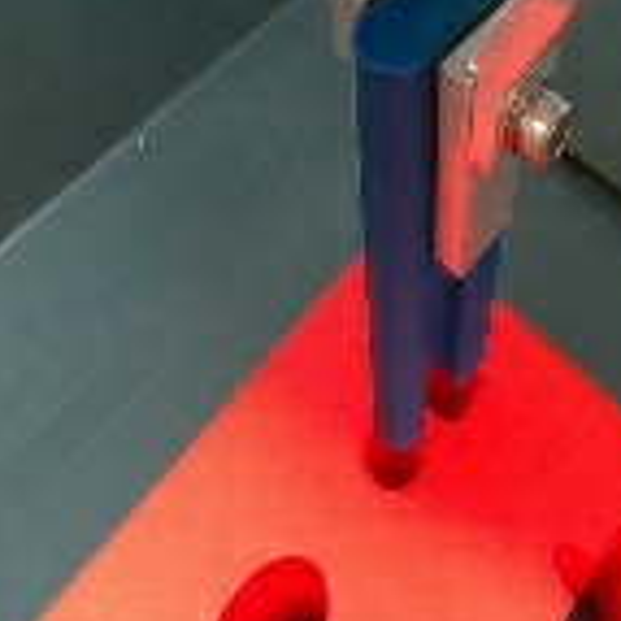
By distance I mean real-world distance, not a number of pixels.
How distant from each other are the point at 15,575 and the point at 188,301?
10.1 centimetres

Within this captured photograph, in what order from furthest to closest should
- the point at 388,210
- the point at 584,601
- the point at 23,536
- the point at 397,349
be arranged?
the point at 23,536 > the point at 584,601 > the point at 397,349 > the point at 388,210

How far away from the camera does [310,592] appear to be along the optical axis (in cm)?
20.4

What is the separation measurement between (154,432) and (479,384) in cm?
12.9

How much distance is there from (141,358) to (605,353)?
19.0 centimetres

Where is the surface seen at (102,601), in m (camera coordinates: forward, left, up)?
(0.190, 0.056, -0.060)

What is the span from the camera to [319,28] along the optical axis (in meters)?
0.370

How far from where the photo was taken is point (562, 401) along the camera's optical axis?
0.669 feet

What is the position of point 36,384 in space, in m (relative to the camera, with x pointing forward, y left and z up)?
(0.284, 0.108, -0.022)

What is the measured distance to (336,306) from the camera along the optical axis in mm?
228

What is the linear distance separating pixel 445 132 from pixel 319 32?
0.264 meters

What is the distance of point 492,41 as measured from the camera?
109 millimetres

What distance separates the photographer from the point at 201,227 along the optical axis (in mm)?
313

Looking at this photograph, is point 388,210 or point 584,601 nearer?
point 388,210

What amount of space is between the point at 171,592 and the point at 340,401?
0.209 feet

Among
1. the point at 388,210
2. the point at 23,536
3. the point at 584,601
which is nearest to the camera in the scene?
the point at 388,210

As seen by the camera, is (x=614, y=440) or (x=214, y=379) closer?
(x=614, y=440)

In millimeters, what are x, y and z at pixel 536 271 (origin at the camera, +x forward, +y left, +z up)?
(286, -98, 13)

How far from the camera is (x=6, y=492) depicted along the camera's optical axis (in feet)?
0.865

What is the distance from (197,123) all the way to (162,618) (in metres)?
0.205

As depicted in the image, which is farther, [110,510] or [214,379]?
[214,379]

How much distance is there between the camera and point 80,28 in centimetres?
30.9

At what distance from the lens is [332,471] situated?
0.659 feet
